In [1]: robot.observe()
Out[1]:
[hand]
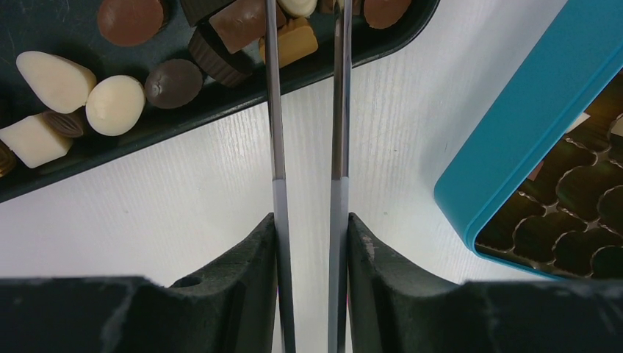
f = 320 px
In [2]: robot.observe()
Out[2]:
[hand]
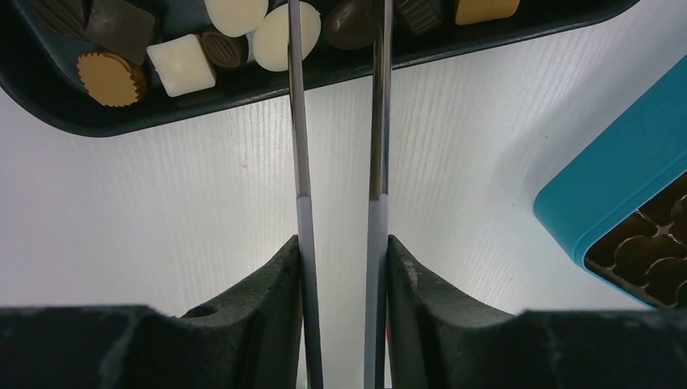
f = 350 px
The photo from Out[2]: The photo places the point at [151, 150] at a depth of 227 millimeters.
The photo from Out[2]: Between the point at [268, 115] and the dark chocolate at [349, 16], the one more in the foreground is the dark chocolate at [349, 16].
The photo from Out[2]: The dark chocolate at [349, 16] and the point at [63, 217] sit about 244 millimeters from each other.
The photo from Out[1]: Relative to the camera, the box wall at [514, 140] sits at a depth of 195 millimeters.
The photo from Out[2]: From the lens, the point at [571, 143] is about 245 millimeters away.
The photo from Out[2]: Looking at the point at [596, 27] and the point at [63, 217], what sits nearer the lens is the point at [596, 27].
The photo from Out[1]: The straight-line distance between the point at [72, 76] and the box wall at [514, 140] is 258 millimeters.
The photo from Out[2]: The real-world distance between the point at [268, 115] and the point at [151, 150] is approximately 82 millimeters.
